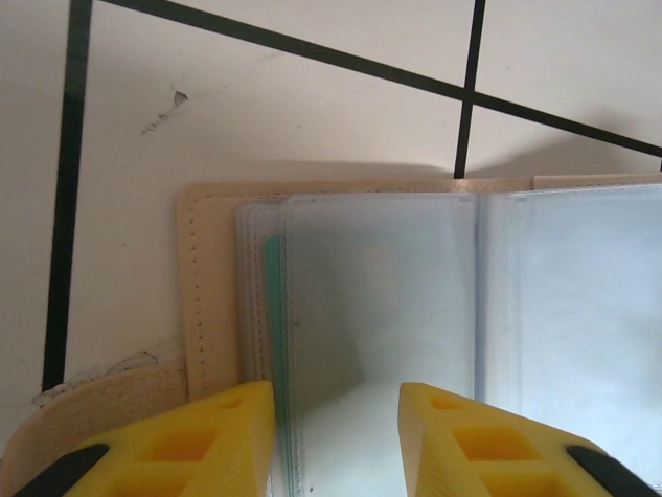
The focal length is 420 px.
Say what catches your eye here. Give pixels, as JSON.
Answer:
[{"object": "clear pockets", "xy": [374, 312]}]

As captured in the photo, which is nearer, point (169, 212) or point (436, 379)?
point (169, 212)

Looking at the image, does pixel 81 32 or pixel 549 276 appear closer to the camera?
pixel 81 32

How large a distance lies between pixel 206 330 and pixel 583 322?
11.6cm

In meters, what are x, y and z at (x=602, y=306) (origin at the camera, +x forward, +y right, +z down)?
(0.134, 0.089, 0.019)

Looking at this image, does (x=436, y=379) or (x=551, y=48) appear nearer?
(x=436, y=379)

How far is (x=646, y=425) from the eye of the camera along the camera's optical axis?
15.1 centimetres

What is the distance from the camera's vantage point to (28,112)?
8.1 cm

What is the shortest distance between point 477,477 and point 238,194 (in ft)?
0.241

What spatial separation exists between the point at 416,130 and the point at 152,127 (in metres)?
0.069

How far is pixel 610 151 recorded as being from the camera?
0.148 metres

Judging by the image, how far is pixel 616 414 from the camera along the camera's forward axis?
5.62 inches

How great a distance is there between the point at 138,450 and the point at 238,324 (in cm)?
3.8

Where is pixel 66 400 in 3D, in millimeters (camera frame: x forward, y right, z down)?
(88, -57, 32)

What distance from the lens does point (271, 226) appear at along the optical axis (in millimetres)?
96

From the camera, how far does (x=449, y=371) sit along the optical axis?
0.115 m

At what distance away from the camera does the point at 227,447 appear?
64 millimetres

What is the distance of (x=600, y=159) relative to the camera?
0.147 m
